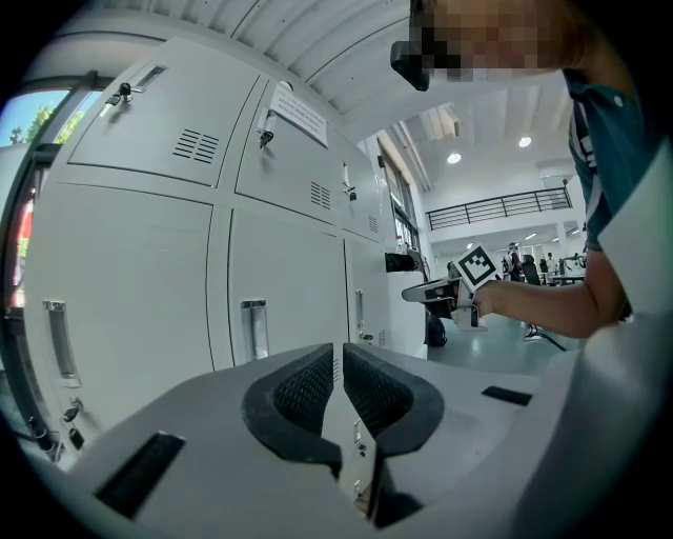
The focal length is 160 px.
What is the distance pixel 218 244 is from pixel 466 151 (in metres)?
7.967

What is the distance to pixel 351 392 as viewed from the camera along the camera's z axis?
0.090 meters

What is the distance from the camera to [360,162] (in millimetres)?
630

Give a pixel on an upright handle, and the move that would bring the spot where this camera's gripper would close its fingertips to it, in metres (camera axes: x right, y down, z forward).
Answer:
[253,328], offset (-0.142, 0.049, 0.121)

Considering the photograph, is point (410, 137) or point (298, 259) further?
point (410, 137)

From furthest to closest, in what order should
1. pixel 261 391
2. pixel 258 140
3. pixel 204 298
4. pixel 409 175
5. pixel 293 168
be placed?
1. pixel 409 175
2. pixel 293 168
3. pixel 258 140
4. pixel 204 298
5. pixel 261 391

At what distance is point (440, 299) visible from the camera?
28.8cm

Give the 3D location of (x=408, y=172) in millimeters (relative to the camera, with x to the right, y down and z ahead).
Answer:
(2775, -3632, 5303)

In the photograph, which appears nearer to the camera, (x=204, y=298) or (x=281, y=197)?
(x=204, y=298)

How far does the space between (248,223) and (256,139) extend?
0.197 metres

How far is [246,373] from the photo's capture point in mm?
63

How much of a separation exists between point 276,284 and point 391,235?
3.050 ft

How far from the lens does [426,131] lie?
12.568ft

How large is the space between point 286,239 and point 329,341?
0.255 meters

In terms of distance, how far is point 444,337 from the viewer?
191.7 centimetres

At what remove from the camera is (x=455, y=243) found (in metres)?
5.746

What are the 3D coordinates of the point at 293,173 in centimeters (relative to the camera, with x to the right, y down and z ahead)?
(-10.0, -21.8, 33.5)

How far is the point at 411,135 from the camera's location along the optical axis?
4.069 meters
